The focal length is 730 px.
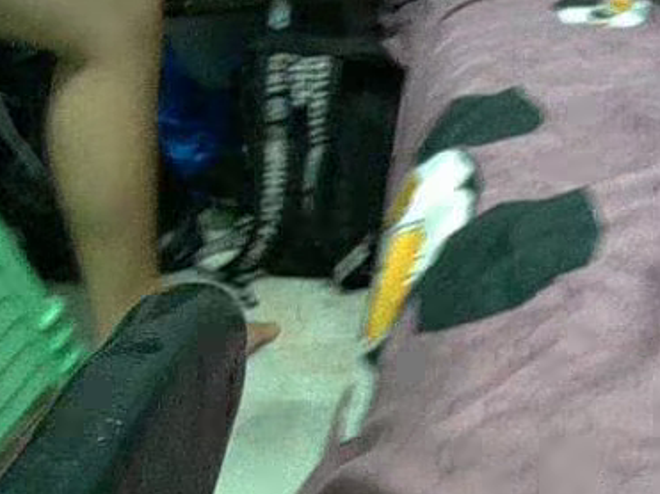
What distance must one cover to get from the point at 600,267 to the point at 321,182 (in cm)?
79.5

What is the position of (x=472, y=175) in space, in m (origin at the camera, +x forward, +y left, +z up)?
(0.413, -0.081, 0.042)

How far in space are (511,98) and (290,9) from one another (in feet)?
2.223

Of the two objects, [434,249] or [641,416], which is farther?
[434,249]

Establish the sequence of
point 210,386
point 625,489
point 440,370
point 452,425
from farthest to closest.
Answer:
point 440,370
point 452,425
point 625,489
point 210,386

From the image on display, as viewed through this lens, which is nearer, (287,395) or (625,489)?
(625,489)

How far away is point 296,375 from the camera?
0.946m

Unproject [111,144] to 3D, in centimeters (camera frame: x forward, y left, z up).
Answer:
(82.6, 23.3, 10.9)

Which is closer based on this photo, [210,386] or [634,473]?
[210,386]

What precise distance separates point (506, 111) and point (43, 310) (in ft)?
2.004

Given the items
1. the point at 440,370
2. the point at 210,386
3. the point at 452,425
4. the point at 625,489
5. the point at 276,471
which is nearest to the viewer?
the point at 210,386

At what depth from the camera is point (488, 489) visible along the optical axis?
0.207 meters

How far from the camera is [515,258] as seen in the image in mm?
318

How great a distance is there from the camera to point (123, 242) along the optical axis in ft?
2.806

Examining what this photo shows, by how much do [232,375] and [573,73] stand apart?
1.614 feet

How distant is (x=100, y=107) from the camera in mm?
815

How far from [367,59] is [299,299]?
1.195 ft

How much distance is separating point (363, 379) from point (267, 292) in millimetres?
742

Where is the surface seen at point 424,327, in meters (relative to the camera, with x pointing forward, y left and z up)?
(0.324, -0.042, -0.037)

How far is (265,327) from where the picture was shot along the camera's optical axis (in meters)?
1.016

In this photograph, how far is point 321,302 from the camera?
1088mm

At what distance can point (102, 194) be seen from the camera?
2.738 feet

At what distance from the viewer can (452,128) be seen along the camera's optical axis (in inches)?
19.23
